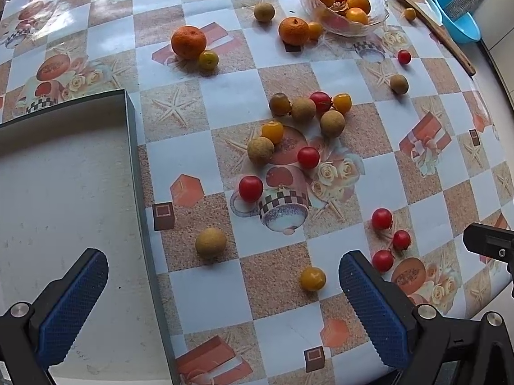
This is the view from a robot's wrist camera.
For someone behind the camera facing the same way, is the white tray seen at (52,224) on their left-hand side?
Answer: yes
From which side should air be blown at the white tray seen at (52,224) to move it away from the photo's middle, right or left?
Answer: right
